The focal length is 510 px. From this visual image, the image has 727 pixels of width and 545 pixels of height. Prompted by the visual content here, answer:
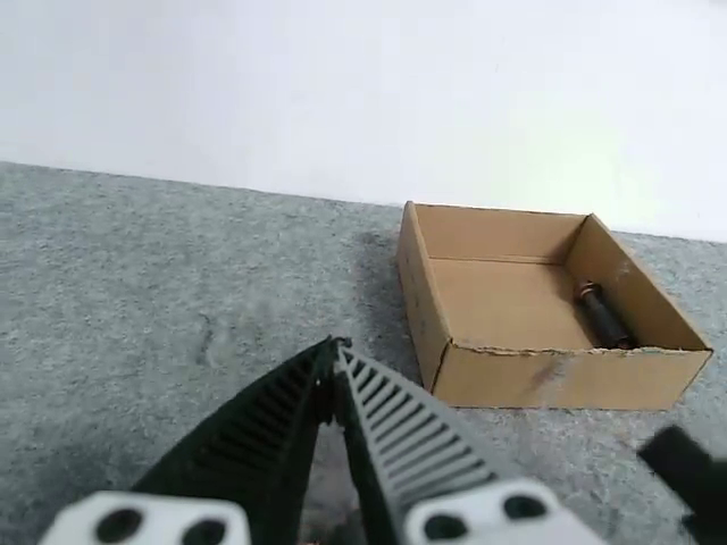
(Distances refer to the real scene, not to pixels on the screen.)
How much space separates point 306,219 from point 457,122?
0.152m

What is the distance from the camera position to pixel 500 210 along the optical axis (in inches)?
15.00

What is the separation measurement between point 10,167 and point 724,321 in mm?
604

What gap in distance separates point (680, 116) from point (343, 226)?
0.965 ft

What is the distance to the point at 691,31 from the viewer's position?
15.27 inches

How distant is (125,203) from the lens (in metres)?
0.428

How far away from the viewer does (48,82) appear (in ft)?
1.402

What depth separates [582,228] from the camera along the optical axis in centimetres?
39.2

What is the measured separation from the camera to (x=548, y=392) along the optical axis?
11.13 inches

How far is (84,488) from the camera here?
0.226 meters

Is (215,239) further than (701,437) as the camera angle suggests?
Yes

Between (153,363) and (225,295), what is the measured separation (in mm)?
71

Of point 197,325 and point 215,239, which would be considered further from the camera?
point 215,239

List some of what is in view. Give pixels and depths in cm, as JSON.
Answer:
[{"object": "box", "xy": [534, 376], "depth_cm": 27.3}]

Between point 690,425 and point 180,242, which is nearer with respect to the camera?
point 690,425

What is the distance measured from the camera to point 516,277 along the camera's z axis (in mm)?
395

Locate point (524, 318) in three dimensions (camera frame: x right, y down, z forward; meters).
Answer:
(0.111, 0.032, 0.356)

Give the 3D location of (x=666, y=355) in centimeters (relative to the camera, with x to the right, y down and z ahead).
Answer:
(15.9, 4.4, 27.0)
